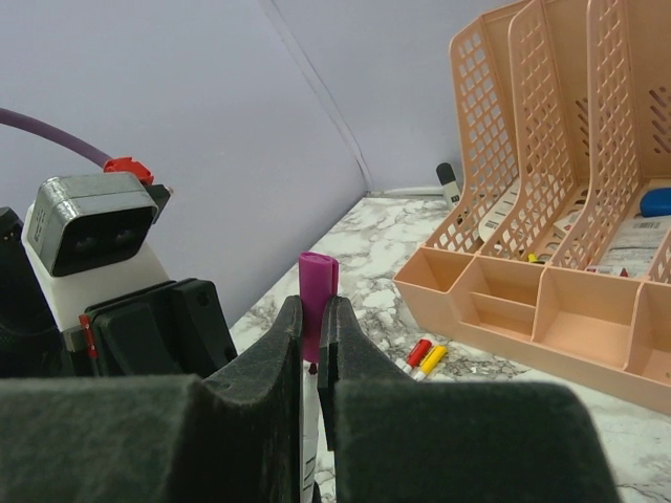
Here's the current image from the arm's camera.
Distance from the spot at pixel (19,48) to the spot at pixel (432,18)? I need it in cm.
57.7
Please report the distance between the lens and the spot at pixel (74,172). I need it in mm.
616
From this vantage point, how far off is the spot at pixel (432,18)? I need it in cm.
59.0
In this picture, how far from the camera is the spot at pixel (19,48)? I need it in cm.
56.1
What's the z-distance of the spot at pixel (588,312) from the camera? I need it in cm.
40.3
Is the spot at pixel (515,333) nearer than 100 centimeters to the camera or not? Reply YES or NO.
YES.
